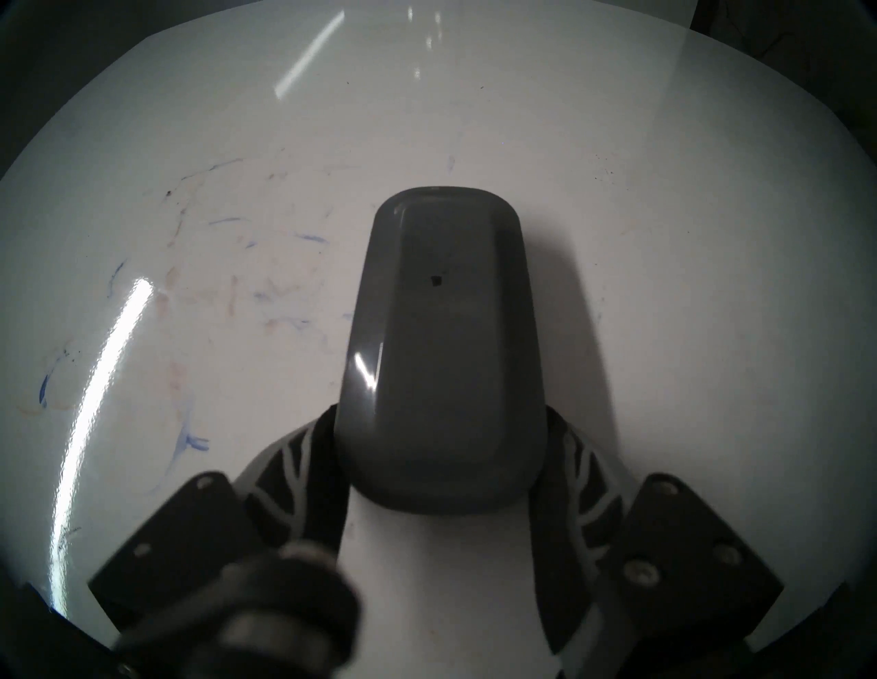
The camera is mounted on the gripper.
<question>Estimate the eraser's real width, not how big it looks in the image.</question>
<answer>0.060 metres.</answer>
<question>Depth of the eraser from the viewer?</question>
<answer>0.096 metres.</answer>
